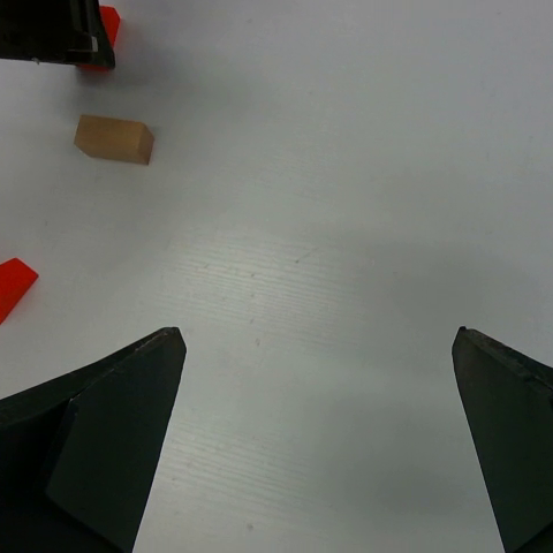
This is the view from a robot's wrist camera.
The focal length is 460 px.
Q1. Sliding the tan block located at (103,137) straight sideways in the image until it meets the red block located at (0,287), which direction would it travel: left or right?
A1. left

Q2. To push the tan block located at (103,137) toward the red block located at (0,287), should I put my hand on the right or left side of the tan block located at (103,137), as seen from the camera?
A2. right

